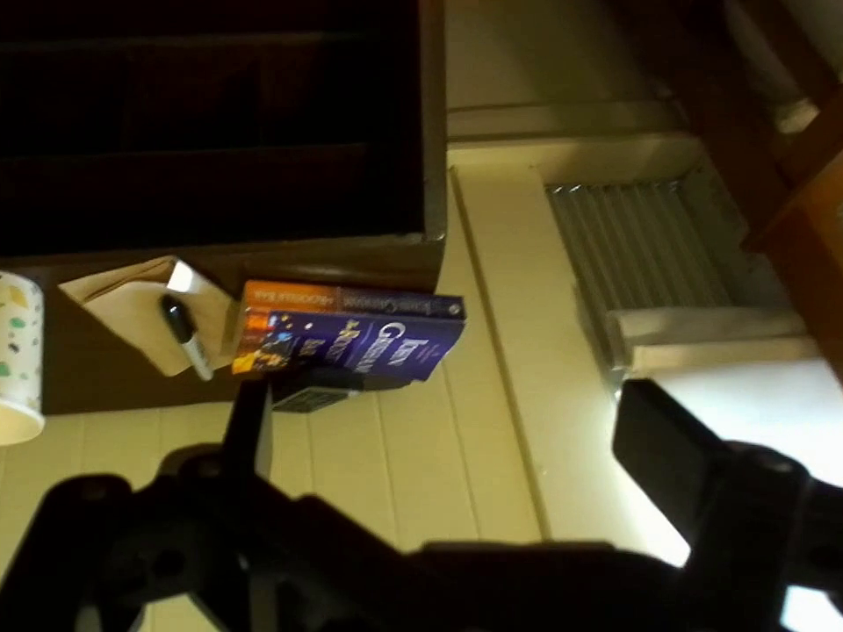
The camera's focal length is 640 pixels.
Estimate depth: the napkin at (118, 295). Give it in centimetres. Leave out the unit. 50.3
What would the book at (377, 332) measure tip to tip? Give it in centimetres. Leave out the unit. 18.9
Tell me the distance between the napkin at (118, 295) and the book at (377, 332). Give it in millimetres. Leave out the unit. 211
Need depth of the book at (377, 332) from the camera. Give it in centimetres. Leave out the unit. 54.4
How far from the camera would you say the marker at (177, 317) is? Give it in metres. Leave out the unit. 0.520
